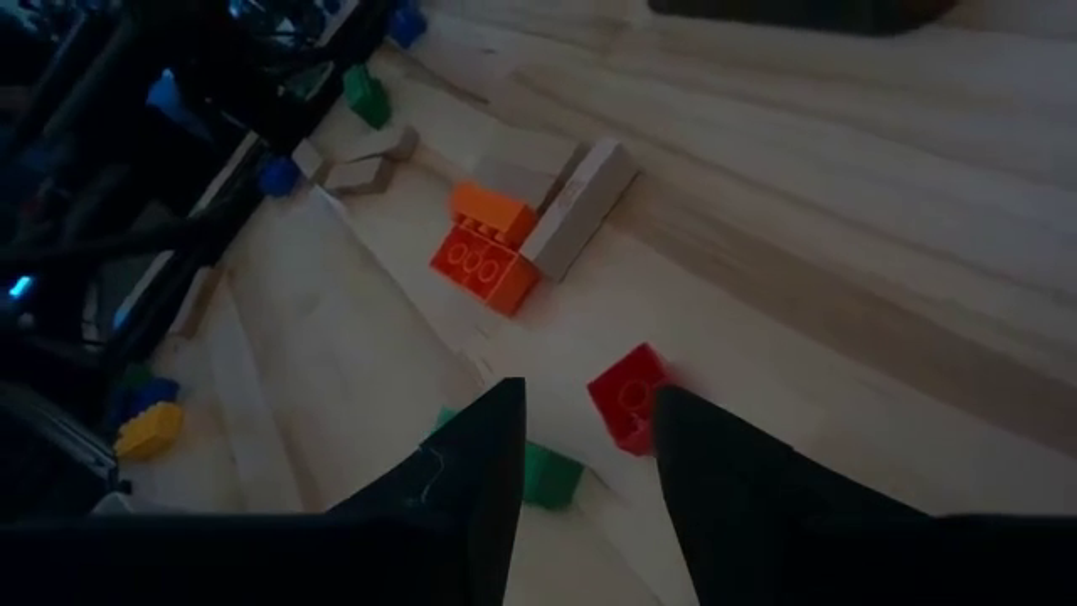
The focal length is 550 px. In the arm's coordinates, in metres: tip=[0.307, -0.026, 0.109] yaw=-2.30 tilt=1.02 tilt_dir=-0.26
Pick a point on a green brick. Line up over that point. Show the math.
Green brick: at (551, 470)
Going straight down, the gripper lands at: (773, 491)
Offset right in the picture ≈ -0.080 m
Offset up in the picture ≈ 0.013 m
Picture right, in the arm's axes = (cos(yaw), sin(yaw)) = (cos(-2.30), sin(-2.30)) = (-0.666, -0.746)
Picture up, in the arm's axes = (-sin(yaw), cos(yaw)) = (0.746, -0.666)
Move = offset right × picture right + offset up × picture up = -0.080 × (-0.666, -0.746) + 0.013 × (0.746, -0.666) = (0.063, 0.051) m
New position = tip + move = (0.307, -0.026) + (0.063, 0.051) = (0.370, 0.025) m
Length of the move = √(0.063² + 0.051²) = 0.081 m
Already lined up (within 0.02 m)? 0.081 ≥ 0.02, so no
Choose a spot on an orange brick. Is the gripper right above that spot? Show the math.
Orange brick: at (488, 268)
Going straight down, the gripper lands at: (773, 491)
Offset right in the picture ≈ -0.122 m
Offset up in the picture ≈ 0.128 m
Picture right, in the arm's axes = (cos(yaw), sin(yaw)) = (cos(-2.30), sin(-2.30)) = (-0.666, -0.746)
Picture up, in the arm's axes = (-sin(yaw), cos(yaw)) = (0.746, -0.666)
Move = offset right × picture right + offset up × picture up = -0.122 × (-0.666, -0.746) + 0.128 × (0.746, -0.666) = (0.177, 0.006) m
New position = tip + move = (0.307, -0.026) + (0.177, 0.006) = (0.484, -0.020) m
Length of the move = √(0.177² + 0.006²) = 0.177 m
Lined up (within 0.02 m)? 0.177 ≥ 0.02, so no
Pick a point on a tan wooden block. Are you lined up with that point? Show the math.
Tan wooden block: at (603, 175)
Going straight down, the gripper lands at: (773, 491)
Offset right in the picture ≈ -0.050 m
Offset up in the picture ≈ 0.159 m
Picture right, in the arm's axes = (cos(yaw), sin(yaw)) = (cos(-2.30), sin(-2.30)) = (-0.666, -0.746)
Picture up, in the arm's axes = (-sin(yaw), cos(yaw)) = (0.746, -0.666)
Move = offset right × picture right + offset up × picture up = -0.050 × (-0.666, -0.746) + 0.159 × (0.746, -0.666) = (0.152, -0.069) m
New position = tip + move = (0.307, -0.026) + (0.152, -0.069) = (0.459, -0.095) m
Length of the move = √(0.152² + (-0.069)²) = 0.167 m
Lined up (within 0.02 m)? 0.167 ≥ 0.02, so no
